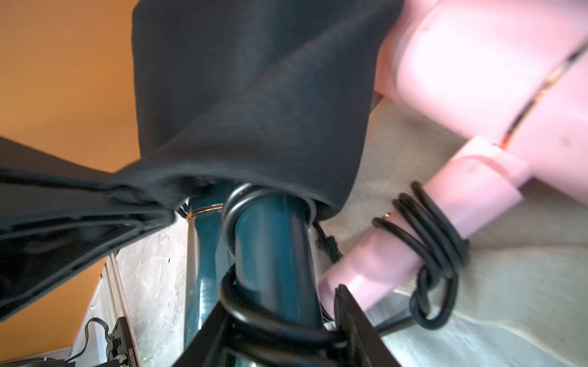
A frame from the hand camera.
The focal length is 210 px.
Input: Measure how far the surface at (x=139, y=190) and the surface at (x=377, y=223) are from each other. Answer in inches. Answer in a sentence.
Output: The 3D distance between the surface at (x=139, y=190) and the surface at (x=377, y=223) comes to 5.0 in.
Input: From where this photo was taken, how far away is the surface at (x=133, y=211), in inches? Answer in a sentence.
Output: The range from the camera to the surface at (x=133, y=211) is 3.3 in.
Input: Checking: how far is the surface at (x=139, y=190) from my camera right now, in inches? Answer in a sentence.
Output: In this image, the depth of the surface at (x=139, y=190) is roughly 3.2 in.
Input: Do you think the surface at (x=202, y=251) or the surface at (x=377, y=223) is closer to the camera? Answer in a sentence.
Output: Depth-wise, of the surface at (x=202, y=251) and the surface at (x=377, y=223), the nearer is the surface at (x=202, y=251).
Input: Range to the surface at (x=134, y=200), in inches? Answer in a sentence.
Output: From the viewpoint of this photo, the surface at (x=134, y=200) is 3.3 in away.
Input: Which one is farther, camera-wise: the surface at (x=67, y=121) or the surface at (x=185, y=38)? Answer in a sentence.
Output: In this photo, of the surface at (x=67, y=121) and the surface at (x=185, y=38), the more distant one is the surface at (x=67, y=121).
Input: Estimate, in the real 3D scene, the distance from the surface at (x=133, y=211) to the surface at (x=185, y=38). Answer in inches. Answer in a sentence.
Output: distance from the surface at (x=133, y=211) to the surface at (x=185, y=38) is roughly 4.1 in
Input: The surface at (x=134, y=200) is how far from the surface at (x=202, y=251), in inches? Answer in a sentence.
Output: Taking depth into account, the surface at (x=202, y=251) and the surface at (x=134, y=200) are 1.5 in apart.
